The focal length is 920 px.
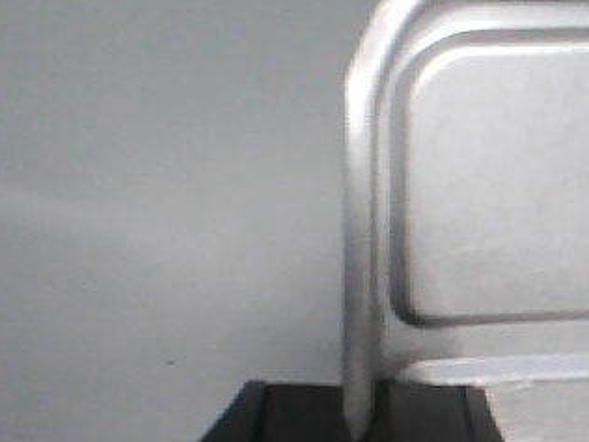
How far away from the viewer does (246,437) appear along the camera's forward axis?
103mm

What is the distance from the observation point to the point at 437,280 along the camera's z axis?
13.5 centimetres

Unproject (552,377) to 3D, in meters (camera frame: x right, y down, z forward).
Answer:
(0.041, 0.025, 0.144)

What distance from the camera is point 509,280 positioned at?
13.6 cm

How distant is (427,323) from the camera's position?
136 millimetres

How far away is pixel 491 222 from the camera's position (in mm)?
137

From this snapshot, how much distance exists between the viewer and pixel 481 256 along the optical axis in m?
0.136

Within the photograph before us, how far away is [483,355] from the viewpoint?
0.461 ft

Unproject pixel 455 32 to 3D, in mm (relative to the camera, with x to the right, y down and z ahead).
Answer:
(23, -27, 132)

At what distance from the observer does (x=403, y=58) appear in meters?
0.131

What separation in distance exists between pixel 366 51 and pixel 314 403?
0.048 m

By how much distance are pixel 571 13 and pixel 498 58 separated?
0.039ft

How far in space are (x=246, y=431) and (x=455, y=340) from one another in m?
0.044

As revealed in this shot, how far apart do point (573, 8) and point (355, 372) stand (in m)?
0.061

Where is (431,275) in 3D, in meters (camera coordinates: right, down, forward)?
(0.020, 0.008, 0.136)

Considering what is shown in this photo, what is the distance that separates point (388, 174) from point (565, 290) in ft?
0.109

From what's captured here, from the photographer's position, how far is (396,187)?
0.133 m
